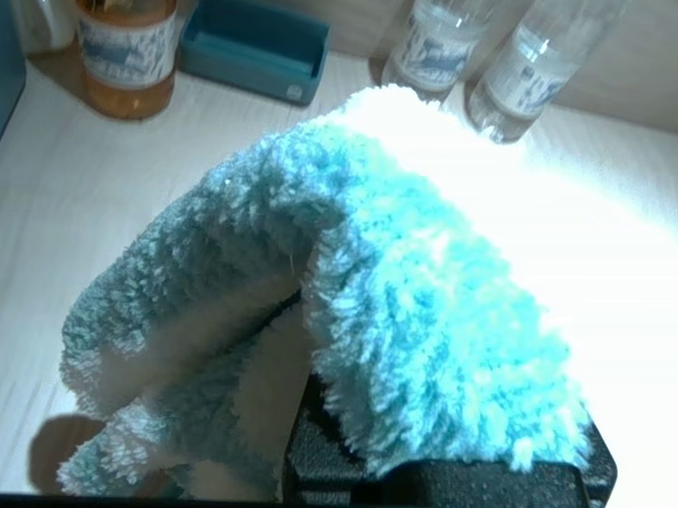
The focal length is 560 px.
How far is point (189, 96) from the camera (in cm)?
45.9
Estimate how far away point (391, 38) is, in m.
0.522
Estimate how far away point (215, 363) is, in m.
0.136
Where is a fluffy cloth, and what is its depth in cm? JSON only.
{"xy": [202, 340], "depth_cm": 13.1}
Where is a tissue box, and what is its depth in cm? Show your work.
Location: (251, 43)
Endpoints: (186, 25), (323, 66)
Size in the image = √((323 − 186)² + (66 − 25)²) = 143 px
True size ≈ 11.9 cm
Depth = focal length × true size / size in the image = 560 × 11.9 / 143 = 46.6 cm
